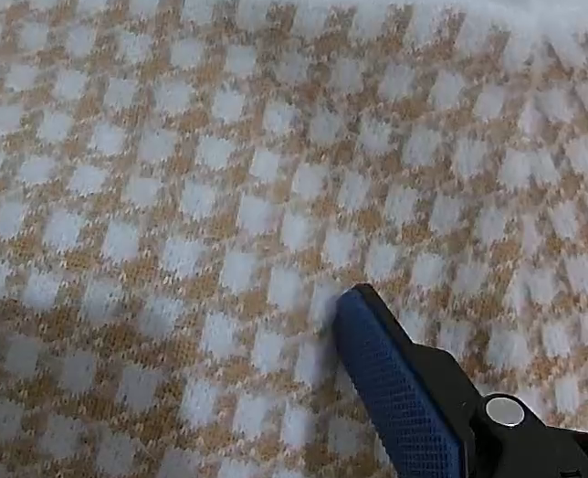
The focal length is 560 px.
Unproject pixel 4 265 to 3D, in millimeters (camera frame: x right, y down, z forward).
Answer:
(-59, 7, 105)

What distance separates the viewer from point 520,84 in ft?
0.380

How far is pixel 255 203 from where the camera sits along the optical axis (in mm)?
117

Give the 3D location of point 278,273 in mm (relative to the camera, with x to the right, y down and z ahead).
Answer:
(-3, 7, 113)

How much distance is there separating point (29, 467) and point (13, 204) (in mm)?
56

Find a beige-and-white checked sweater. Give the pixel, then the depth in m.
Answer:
(171, 143), 0.117 m

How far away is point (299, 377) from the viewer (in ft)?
0.352

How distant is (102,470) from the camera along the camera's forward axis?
0.096m

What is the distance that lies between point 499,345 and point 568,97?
5.6cm

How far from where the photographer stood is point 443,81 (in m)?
0.115

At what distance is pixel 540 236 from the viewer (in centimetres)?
11.7

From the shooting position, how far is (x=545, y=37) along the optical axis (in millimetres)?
116

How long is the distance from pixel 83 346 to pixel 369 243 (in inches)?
2.41

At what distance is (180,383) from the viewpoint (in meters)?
0.103

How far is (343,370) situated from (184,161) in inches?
2.15
